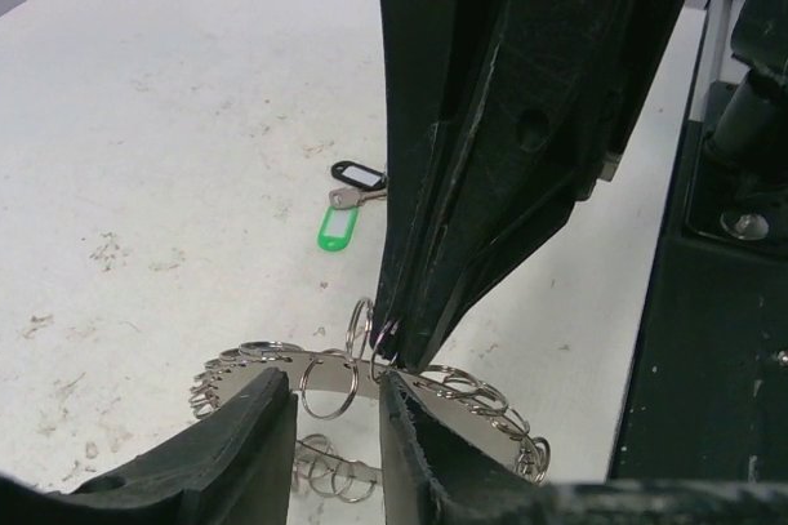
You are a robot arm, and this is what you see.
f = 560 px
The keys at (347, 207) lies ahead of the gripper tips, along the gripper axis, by 10 inches.
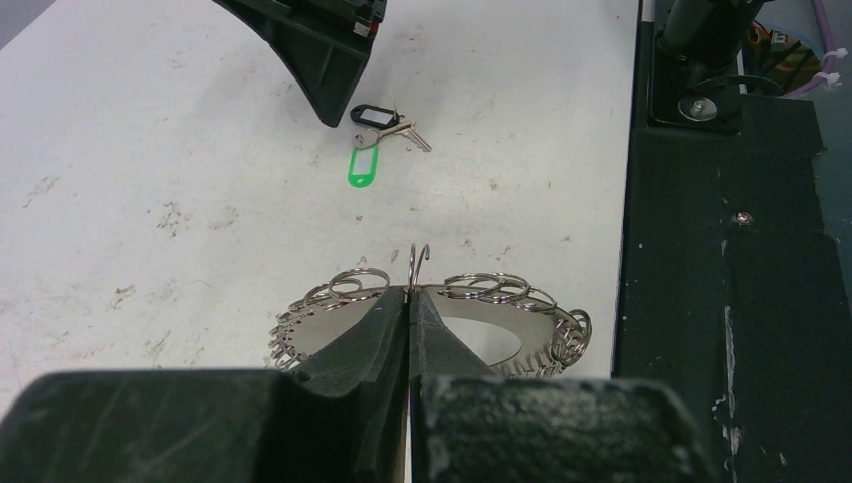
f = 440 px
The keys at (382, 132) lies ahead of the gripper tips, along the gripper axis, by 9 inches.
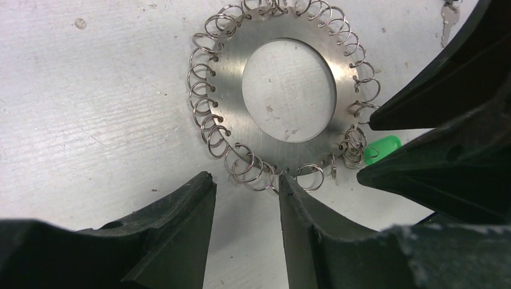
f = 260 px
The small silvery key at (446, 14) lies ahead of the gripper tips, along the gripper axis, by 9 inches.
